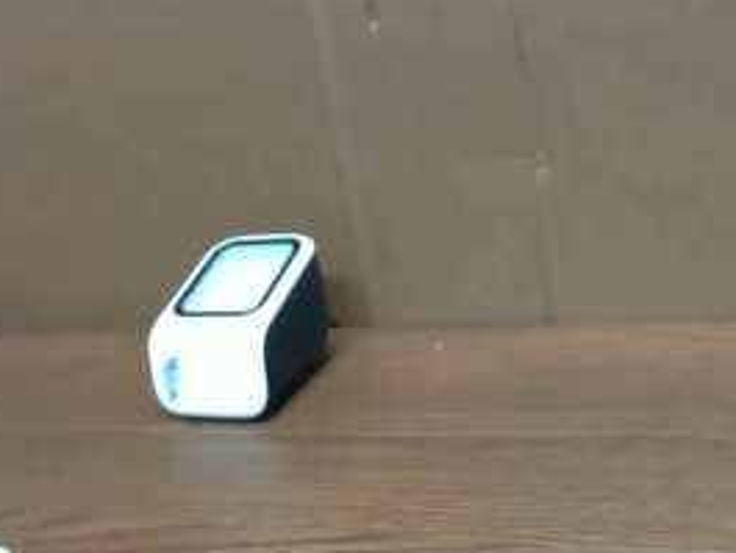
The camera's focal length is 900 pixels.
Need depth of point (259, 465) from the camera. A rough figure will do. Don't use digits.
twenty-one inches
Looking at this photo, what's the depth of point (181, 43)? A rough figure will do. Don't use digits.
twenty-seven inches
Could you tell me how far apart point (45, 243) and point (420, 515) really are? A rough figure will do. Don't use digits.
twenty inches
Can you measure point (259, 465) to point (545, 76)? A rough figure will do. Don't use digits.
twelve inches
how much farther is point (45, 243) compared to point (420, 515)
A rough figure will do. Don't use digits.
fifteen inches
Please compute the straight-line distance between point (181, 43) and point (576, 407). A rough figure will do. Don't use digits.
sixteen inches
